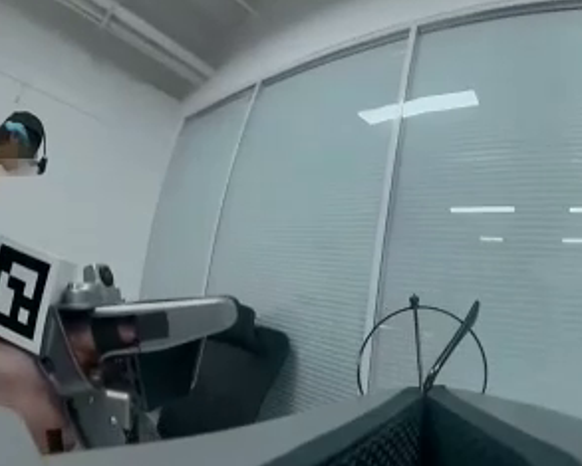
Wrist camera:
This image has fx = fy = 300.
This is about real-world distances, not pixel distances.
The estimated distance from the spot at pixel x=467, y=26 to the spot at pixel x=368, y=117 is 0.6 m.
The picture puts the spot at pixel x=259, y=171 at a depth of 1.6 m.
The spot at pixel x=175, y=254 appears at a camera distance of 2.1 m.
